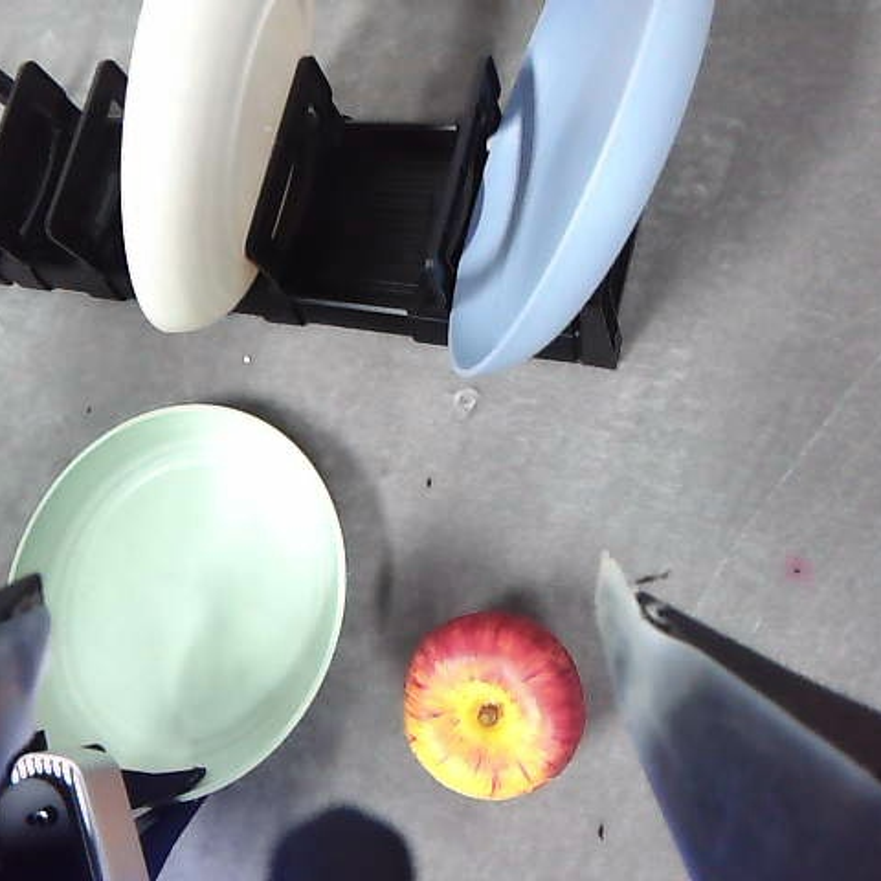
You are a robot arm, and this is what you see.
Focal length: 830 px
Along the gripper's pointing direction, the apple lies ahead of the fingertips by 6 inches.
The gripper is lined up with the apple once it moves 2 inches right and 5 inches down.
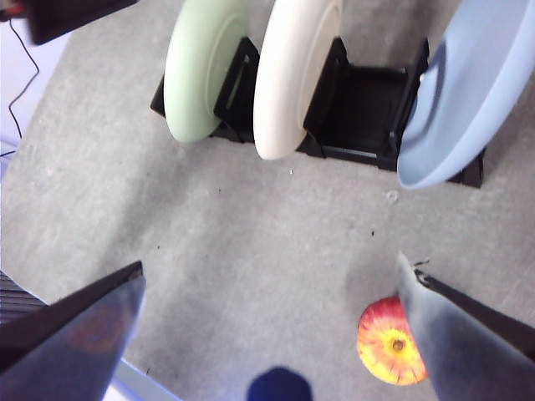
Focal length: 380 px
Along the gripper's pointing direction, the white plate at pixel (303,27) lies ahead of the fingertips by 9 inches.
The gripper is lined up with the white plate at pixel (303,27) once it moves 1 inch right and 4 inches up.
